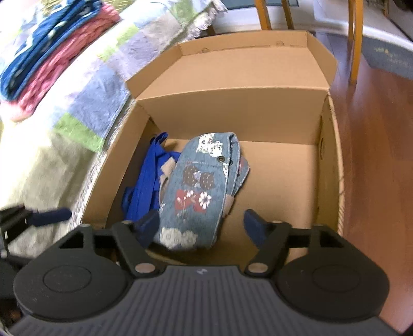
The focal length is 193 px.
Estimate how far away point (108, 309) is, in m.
0.036
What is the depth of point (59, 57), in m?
0.284
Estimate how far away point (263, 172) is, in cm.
28.5
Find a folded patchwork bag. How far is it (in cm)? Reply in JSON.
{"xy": [195, 191], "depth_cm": 24.9}
